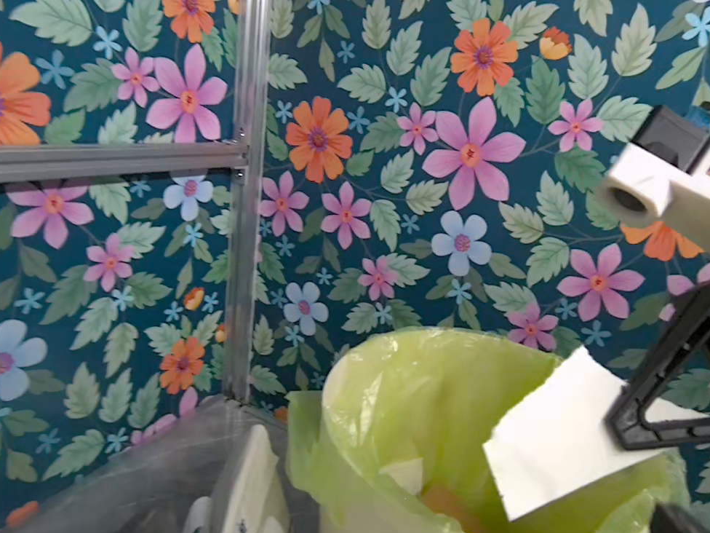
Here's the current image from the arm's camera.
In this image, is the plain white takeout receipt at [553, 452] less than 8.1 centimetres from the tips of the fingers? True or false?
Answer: false
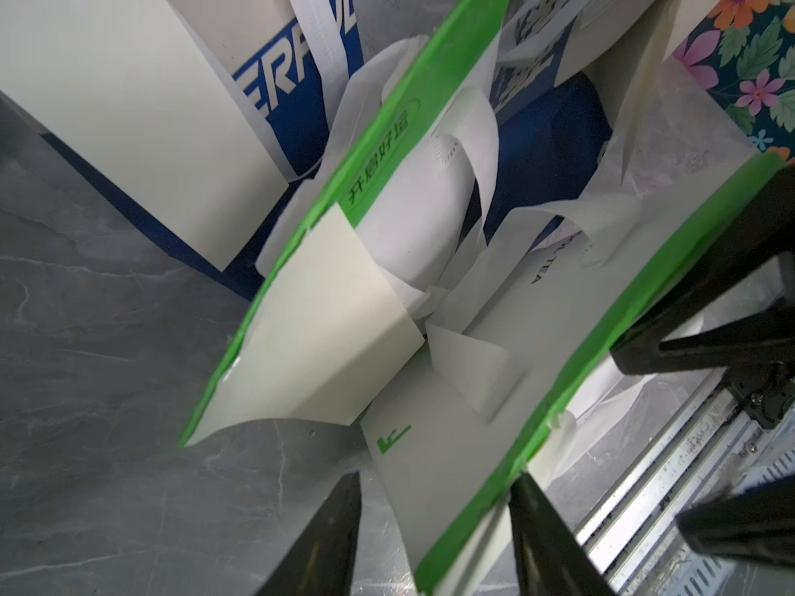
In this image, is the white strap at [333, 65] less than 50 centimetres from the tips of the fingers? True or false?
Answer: true
